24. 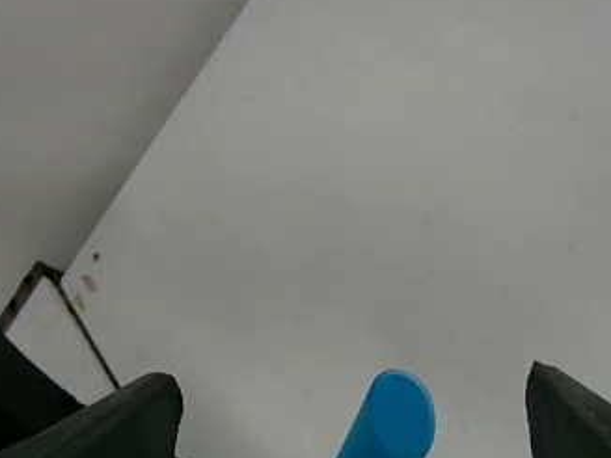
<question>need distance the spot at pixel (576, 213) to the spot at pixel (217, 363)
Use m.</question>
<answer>0.270</answer>
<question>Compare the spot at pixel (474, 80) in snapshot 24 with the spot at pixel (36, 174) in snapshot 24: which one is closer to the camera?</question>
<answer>spot at pixel (474, 80) in snapshot 24</answer>
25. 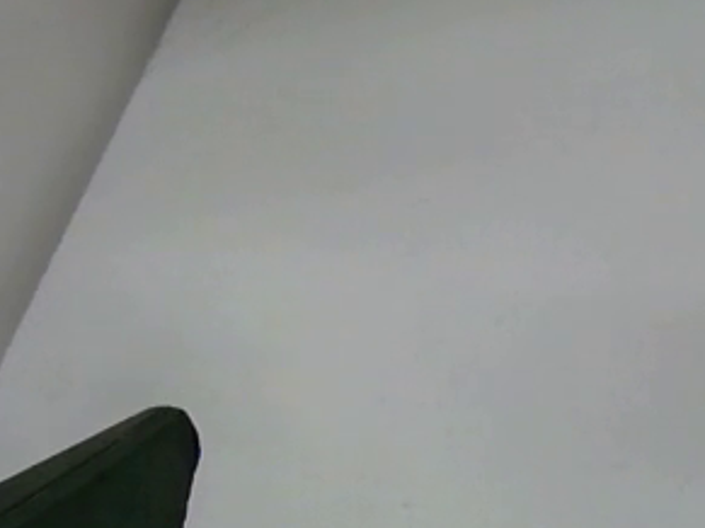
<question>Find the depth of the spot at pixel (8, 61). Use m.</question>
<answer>0.920</answer>
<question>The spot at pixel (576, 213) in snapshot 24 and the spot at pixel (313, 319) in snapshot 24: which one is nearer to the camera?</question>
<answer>spot at pixel (576, 213) in snapshot 24</answer>
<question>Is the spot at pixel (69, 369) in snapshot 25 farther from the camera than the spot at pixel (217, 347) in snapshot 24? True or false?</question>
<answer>true</answer>
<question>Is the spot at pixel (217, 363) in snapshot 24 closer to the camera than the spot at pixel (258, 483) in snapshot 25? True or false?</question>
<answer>true</answer>
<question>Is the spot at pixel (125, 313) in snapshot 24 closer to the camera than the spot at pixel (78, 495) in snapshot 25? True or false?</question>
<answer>false</answer>
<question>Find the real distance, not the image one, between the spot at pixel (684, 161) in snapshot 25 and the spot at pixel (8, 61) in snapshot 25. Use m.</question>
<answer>0.632</answer>
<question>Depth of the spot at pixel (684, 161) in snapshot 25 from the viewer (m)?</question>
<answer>0.559</answer>
